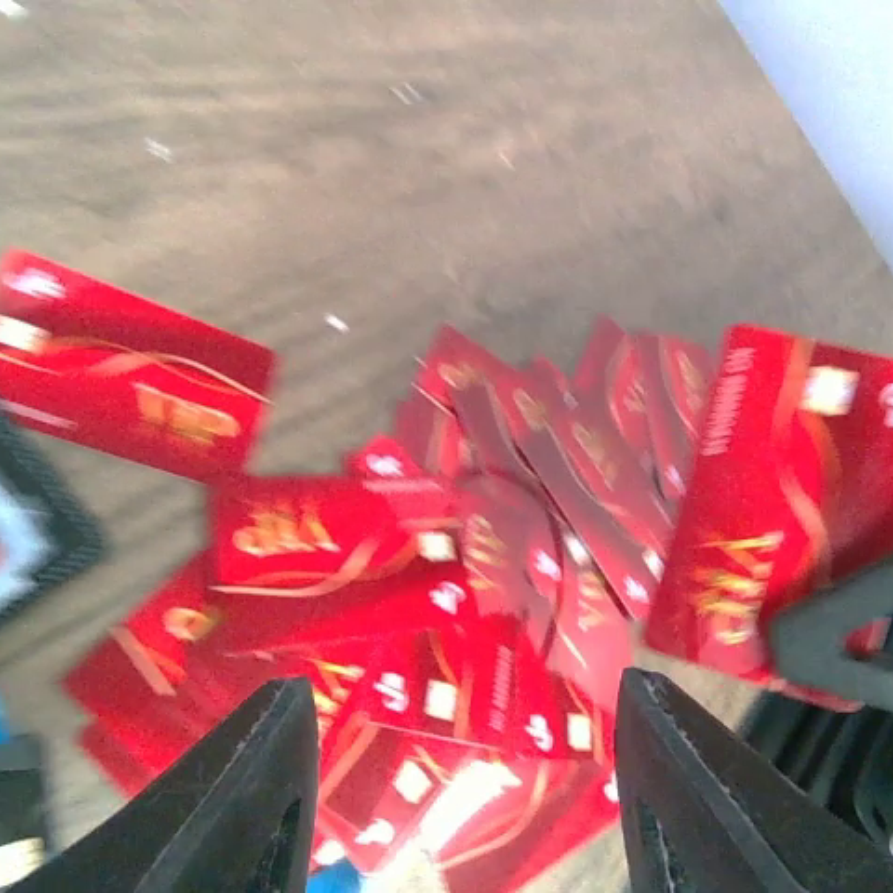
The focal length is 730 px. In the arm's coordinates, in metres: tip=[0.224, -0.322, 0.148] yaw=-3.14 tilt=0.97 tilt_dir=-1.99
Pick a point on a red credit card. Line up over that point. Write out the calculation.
Red credit card: at (821, 438)
Where the gripper would land: (220, 750)
Offset right in the picture ≈ 0.102 m
Offset up in the picture ≈ 0.066 m
Picture right, in the arm's axes = (cos(yaw), sin(yaw)) = (cos(-3.14), sin(-3.14)) = (-1.000, -0.002)
Picture up, in the arm's axes = (-sin(yaw), cos(yaw)) = (0.002, -1.000)
Move = offset right * picture right + offset up * picture up = 0.102 * (-1.000, -0.002) + 0.066 * (0.002, -1.000) = (-0.102, -0.066) m
Goal = tip + move = (0.224, -0.322) + (-0.102, -0.066) = (0.122, -0.388) m
Length of the move = sqrt((-0.102)^2 + (-0.066)^2) = 0.121 m
Lined up already (within 0.02 m)? 0.121 >= 0.02, so no
